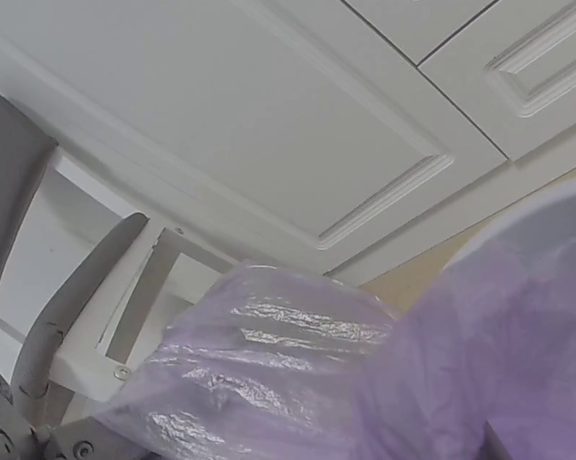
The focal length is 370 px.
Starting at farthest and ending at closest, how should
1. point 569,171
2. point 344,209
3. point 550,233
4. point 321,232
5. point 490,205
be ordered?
point 321,232, point 344,209, point 490,205, point 569,171, point 550,233

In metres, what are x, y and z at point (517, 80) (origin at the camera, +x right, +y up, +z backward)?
(0.235, 0.165, -0.330)

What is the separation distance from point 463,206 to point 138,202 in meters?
0.547

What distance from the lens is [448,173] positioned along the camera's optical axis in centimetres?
45.8

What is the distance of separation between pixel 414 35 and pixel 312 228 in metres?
0.359

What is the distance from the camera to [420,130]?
0.421 m

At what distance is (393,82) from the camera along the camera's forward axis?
384mm

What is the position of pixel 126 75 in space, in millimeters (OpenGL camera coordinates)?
(-218, 190, -477)

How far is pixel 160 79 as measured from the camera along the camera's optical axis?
46.8cm

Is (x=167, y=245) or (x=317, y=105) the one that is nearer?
(x=317, y=105)

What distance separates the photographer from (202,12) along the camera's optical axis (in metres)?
0.384

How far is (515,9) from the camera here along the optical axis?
0.275 m

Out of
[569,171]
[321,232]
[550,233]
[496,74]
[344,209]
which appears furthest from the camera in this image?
[321,232]

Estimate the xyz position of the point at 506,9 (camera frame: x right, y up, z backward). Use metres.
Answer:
(0.192, 0.215, -0.279)

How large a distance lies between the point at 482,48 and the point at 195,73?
0.329 meters

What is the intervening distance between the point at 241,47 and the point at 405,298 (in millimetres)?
453

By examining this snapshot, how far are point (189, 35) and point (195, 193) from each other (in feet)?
0.880

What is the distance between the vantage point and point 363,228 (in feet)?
1.943

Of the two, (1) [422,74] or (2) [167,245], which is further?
(2) [167,245]

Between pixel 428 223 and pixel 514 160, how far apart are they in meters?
0.182

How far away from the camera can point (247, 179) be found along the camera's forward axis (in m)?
0.570

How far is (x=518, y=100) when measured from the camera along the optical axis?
0.347 metres
